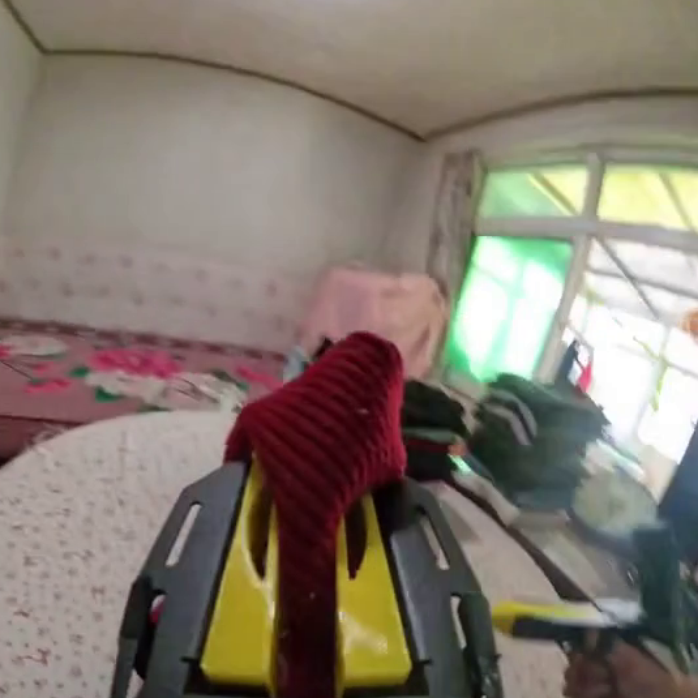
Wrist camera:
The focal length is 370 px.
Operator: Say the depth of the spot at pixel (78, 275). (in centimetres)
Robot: 244.3 centimetres
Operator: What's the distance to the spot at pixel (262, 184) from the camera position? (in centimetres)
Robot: 288.0 centimetres
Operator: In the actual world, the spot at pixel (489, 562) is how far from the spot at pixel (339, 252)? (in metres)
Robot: 2.819 metres
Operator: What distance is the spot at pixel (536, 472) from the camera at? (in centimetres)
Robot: 100.3 centimetres
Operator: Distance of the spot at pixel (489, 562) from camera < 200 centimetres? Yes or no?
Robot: yes
